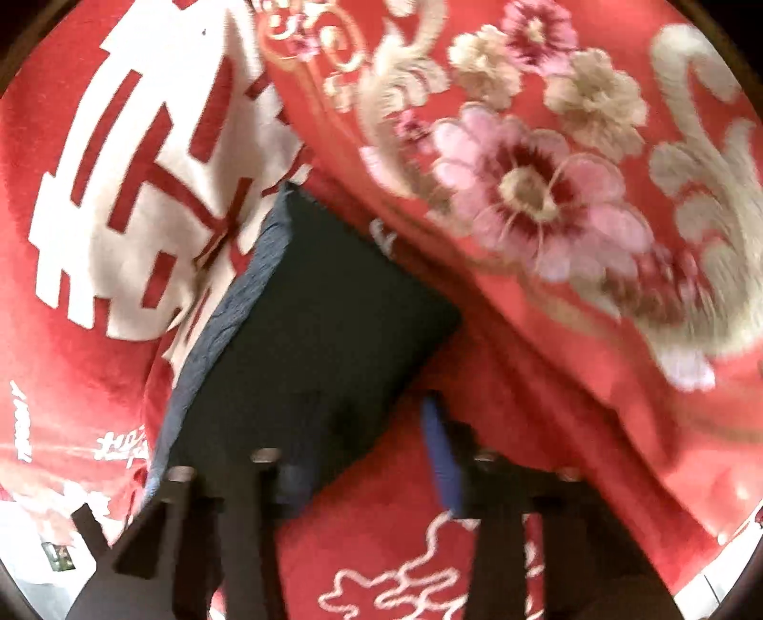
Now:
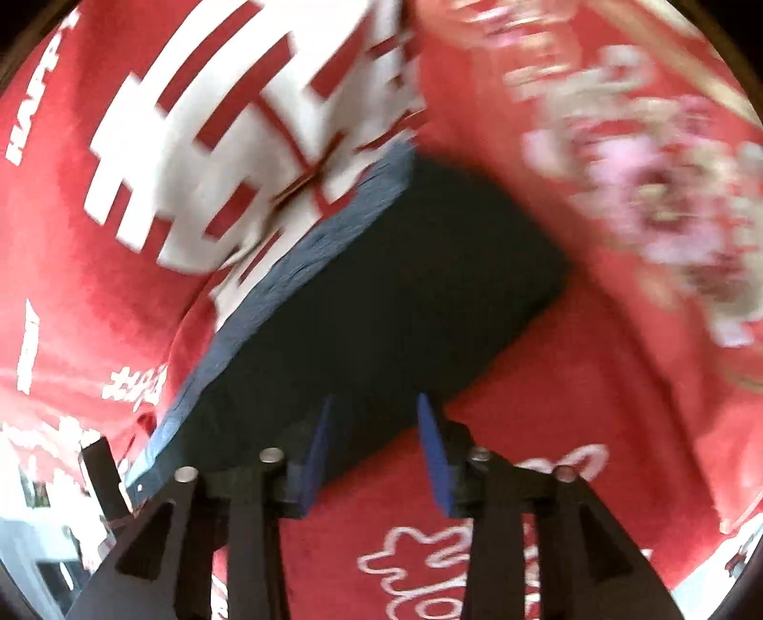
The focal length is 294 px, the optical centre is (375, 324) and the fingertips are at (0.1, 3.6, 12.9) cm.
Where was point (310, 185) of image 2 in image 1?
[228, 240]
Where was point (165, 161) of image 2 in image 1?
[91, 246]
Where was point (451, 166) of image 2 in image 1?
[334, 199]
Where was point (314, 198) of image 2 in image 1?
[231, 252]
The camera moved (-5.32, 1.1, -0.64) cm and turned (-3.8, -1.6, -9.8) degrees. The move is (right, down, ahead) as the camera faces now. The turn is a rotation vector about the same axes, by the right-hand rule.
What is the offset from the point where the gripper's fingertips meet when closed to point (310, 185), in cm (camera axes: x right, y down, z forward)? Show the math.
Match in image 1: (228, 240)
Lens distortion: too large to triangulate
Estimated depth ≈ 24.5 cm
Right of the camera ≈ -6.0 cm
Down from the camera ≈ -12.8 cm
From the fingertips = (right, down, depth) - fingertips = (-6.0, -12.8, 24.5) - (0.1, 3.6, 12.9) = (-6.1, -16.4, 11.6) cm
Is that point where the fingertips would close? no
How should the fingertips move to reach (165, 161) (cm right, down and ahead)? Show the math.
Match in image 1: (91, 246)
Lens distortion: too large to triangulate
Estimated depth ≈ 14.8 cm
Right of the camera ≈ -15.3 cm
Down from the camera ≈ -11.9 cm
From the fingertips = (right, down, depth) - fingertips = (-15.3, -11.9, 14.8) - (0.1, 3.6, 12.9) = (-15.4, -15.5, 1.9) cm
Is that point where the fingertips would close? no
